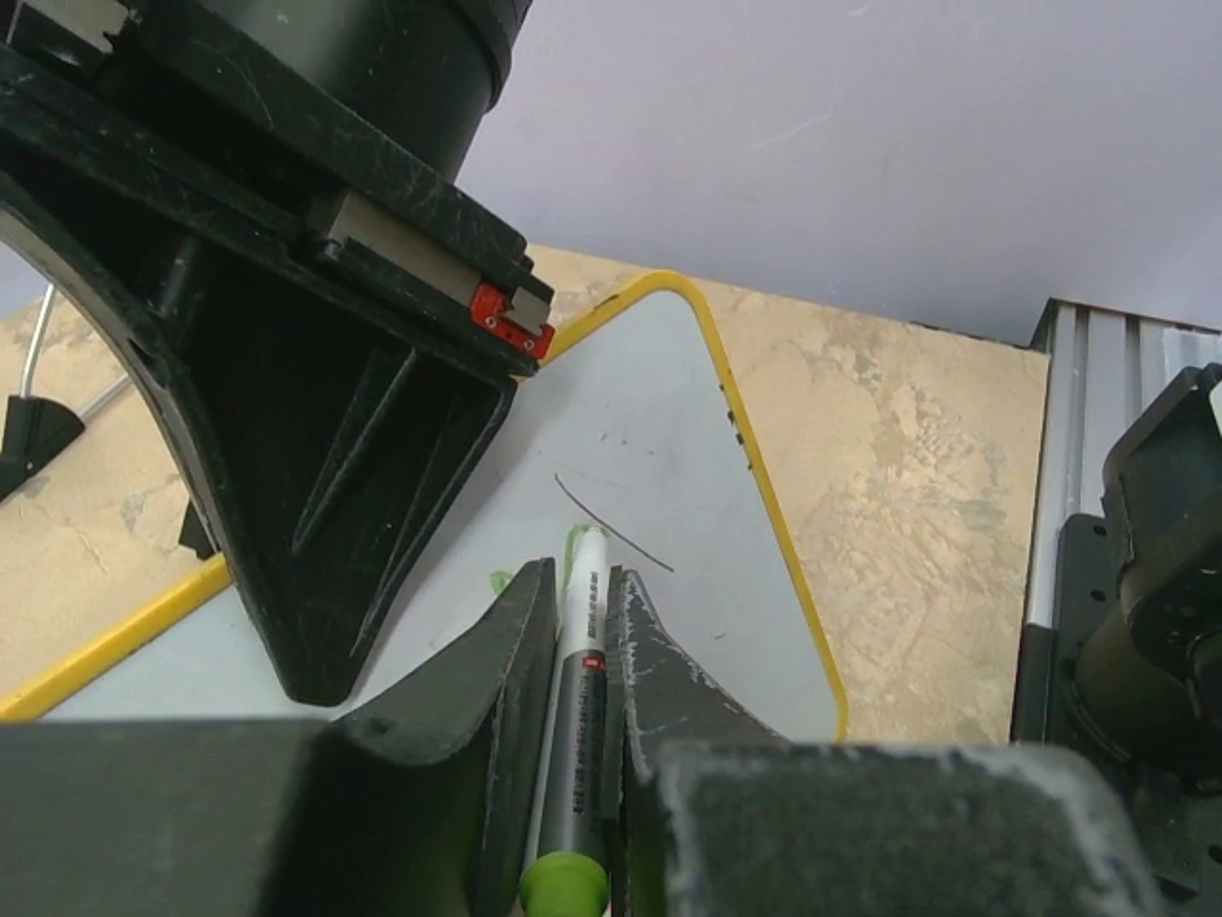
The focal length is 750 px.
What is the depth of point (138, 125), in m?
0.103
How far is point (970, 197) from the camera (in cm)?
47.5
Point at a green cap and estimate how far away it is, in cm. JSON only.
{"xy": [562, 883], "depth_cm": 8.4}
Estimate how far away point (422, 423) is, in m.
0.157
